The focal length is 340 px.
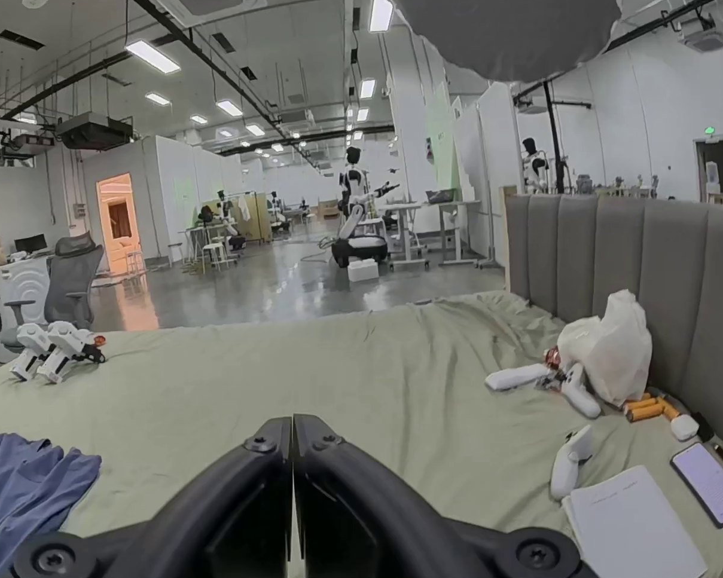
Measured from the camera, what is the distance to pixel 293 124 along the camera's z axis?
743.2 centimetres

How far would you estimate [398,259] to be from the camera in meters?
4.16

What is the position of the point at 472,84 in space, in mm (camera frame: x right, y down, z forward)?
(2521, -4210, 6172)

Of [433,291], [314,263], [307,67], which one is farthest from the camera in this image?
[307,67]

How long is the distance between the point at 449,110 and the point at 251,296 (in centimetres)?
312.6

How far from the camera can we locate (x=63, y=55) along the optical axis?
376.3cm

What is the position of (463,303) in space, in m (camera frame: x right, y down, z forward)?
(0.338, 0.051, 1.107)

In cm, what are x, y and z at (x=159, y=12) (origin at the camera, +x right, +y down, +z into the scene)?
(-226.4, -335.1, 264.9)

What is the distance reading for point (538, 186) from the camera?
13.778ft

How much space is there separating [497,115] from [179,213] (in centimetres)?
632.1

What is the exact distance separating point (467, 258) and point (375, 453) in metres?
3.65

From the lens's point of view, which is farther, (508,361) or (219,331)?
(219,331)

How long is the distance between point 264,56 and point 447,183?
5.85 meters

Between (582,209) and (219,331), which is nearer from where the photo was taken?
(582,209)

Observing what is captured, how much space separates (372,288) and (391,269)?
2.361 ft

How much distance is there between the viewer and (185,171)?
6549 millimetres

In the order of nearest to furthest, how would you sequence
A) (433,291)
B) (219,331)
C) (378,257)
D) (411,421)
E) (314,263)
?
1. (411,421)
2. (219,331)
3. (433,291)
4. (378,257)
5. (314,263)

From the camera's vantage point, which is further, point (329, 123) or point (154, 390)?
point (329, 123)

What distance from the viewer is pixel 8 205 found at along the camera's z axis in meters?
4.04

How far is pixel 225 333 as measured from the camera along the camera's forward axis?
1084 mm

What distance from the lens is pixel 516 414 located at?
55.6 cm

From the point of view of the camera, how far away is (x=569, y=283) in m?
0.82

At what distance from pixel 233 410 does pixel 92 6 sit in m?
6.71
